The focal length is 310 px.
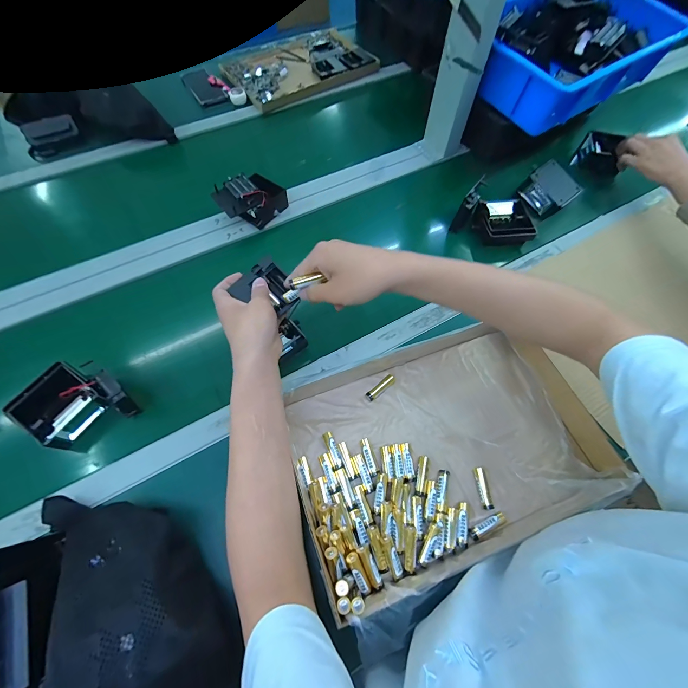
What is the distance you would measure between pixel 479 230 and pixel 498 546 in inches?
20.83

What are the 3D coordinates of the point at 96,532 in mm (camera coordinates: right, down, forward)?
(-283, 215, 354)

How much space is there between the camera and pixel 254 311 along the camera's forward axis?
1.189ft

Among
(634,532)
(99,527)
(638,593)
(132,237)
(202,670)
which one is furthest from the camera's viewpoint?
(132,237)

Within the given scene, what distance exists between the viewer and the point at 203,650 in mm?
298

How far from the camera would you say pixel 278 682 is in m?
0.23

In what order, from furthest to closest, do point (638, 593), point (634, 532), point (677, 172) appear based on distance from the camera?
point (677, 172), point (634, 532), point (638, 593)

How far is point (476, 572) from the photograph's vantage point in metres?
0.31

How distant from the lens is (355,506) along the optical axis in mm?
386

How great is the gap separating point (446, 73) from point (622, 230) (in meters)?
0.45

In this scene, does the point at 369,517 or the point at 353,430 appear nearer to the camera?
the point at 369,517

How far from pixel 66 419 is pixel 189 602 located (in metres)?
0.30

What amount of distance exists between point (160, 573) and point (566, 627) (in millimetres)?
359

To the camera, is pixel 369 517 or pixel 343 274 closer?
pixel 343 274

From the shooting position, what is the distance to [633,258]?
22.37 inches

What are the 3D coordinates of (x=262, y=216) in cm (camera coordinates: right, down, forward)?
(-16.2, -25.3, 61.6)

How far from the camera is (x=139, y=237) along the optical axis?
813mm

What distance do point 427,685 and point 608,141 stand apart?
1.01m

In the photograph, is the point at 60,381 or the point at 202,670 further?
the point at 60,381

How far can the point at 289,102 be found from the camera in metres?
0.85

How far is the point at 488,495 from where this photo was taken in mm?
397

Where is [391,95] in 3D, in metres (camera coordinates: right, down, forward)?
(0.152, -0.789, 0.983)

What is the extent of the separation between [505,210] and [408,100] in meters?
0.63
